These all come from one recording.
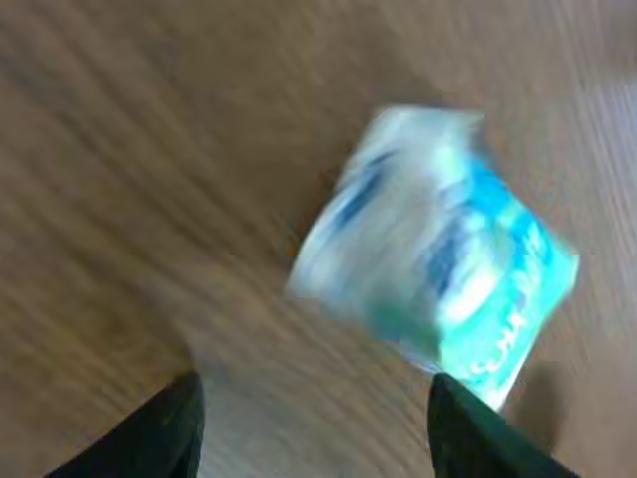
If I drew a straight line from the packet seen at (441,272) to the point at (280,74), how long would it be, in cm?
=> 5.8 centimetres
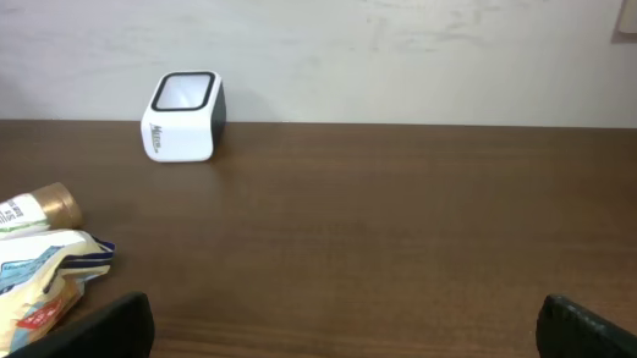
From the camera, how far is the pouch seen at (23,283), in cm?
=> 26.6 centimetres
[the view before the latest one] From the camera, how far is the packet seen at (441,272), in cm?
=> 9.3 centimetres
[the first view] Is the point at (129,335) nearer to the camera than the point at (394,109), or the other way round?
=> the point at (129,335)
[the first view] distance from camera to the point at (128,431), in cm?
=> 6.6 centimetres
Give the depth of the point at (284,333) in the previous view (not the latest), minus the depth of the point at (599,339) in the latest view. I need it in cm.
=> 4.0 centimetres
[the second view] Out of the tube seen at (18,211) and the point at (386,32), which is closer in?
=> the tube seen at (18,211)
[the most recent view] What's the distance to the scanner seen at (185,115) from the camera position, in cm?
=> 51.6 centimetres
